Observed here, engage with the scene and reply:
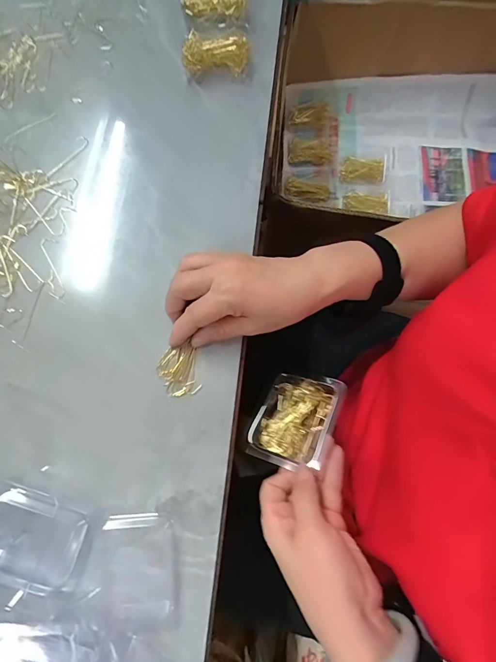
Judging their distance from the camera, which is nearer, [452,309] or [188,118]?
[452,309]

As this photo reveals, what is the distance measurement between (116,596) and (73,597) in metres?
0.03

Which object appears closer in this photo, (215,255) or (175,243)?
(215,255)

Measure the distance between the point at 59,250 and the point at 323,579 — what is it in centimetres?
35.5

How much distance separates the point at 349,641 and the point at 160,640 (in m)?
0.15

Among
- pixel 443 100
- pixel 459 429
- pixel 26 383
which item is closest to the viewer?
pixel 459 429

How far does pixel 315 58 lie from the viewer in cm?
67.2

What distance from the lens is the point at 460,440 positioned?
0.737 ft

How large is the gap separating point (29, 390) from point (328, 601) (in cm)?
29.1

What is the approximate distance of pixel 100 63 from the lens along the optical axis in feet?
1.36

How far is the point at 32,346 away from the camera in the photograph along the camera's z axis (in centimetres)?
34.0

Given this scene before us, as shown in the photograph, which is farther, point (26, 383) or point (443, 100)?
point (443, 100)

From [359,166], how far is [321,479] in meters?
0.53

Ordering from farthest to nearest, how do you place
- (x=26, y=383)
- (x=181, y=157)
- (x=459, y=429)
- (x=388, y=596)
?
(x=181, y=157) → (x=26, y=383) → (x=388, y=596) → (x=459, y=429)

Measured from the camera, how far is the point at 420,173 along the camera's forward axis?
63.9cm

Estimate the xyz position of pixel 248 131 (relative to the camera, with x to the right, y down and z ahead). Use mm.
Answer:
(1, -217, 403)

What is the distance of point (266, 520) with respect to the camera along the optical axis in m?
0.29

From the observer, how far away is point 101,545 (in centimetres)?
30.4

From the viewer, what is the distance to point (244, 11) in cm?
42.4

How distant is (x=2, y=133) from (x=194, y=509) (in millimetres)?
425

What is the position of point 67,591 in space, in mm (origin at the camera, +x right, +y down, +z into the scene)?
(-143, 206, 293)

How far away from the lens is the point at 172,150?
0.39 m

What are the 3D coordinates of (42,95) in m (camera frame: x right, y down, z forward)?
(-0.226, -0.260, 0.408)
